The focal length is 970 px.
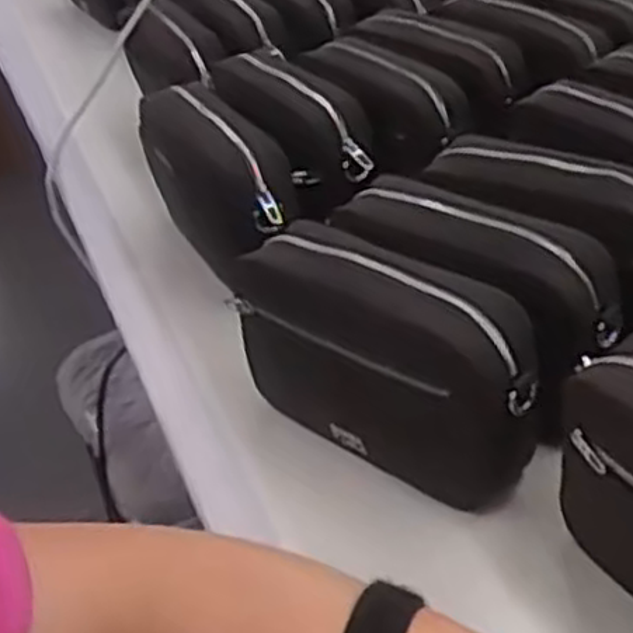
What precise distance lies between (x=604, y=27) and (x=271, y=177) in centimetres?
32.9

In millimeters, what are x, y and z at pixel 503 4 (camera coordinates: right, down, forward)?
(166, -278, 850)

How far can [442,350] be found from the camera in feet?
1.68

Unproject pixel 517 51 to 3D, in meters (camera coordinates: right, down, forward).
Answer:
(0.163, -0.216, 0.776)

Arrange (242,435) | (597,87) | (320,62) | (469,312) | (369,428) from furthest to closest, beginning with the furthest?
(320,62) → (597,87) → (242,435) → (369,428) → (469,312)

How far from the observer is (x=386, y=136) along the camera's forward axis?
2.440 feet

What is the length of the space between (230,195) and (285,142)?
0.209 ft

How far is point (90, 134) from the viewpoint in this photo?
969 mm

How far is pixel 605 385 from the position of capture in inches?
17.59

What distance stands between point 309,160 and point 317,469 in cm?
24.6

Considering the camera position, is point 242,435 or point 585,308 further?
point 242,435

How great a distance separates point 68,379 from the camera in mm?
1044

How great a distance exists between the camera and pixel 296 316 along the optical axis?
56.2cm

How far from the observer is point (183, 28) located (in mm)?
910

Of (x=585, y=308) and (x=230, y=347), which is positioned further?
(x=230, y=347)

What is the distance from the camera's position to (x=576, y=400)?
0.46 m

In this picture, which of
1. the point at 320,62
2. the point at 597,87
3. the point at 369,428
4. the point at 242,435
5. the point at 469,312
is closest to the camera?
the point at 469,312

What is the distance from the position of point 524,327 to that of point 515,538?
0.12m

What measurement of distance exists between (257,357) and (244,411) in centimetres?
5.6

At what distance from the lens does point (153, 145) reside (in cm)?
77.4

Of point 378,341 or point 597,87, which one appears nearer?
point 378,341

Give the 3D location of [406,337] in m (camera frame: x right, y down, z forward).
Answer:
(0.049, 0.011, 0.521)

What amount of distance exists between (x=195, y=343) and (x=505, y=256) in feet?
0.87
